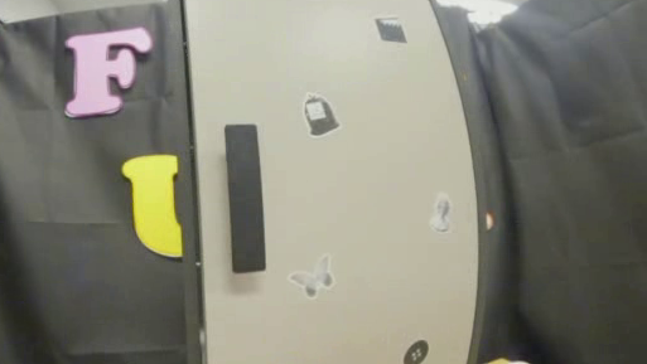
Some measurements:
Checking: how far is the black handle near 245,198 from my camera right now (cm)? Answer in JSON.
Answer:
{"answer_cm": 42.1}
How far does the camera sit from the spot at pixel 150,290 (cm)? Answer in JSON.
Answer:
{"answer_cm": 91.6}
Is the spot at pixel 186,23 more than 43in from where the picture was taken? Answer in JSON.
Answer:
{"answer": false}
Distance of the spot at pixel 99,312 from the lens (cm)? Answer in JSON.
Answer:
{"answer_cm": 85.5}
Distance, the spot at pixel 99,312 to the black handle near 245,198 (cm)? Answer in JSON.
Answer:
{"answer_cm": 73.3}
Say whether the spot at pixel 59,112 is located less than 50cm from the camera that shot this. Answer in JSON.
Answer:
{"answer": false}
